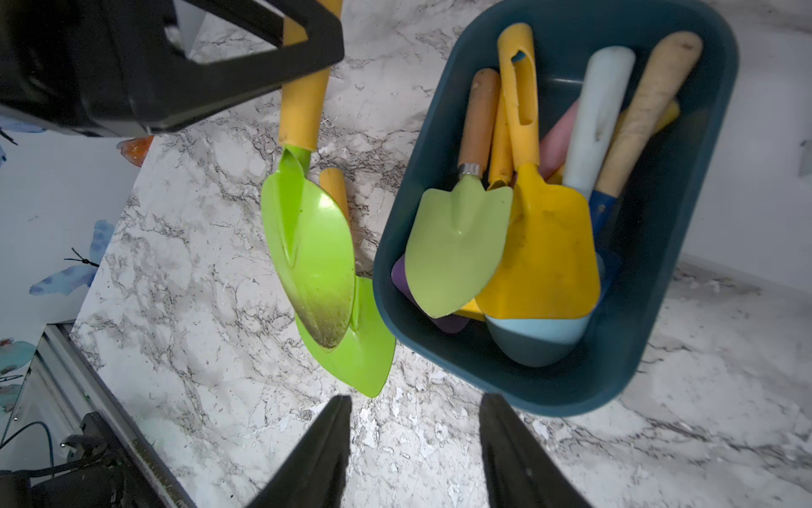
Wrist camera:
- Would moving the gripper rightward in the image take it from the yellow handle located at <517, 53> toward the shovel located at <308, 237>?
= no
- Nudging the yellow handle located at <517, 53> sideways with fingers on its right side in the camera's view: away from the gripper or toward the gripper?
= toward the gripper
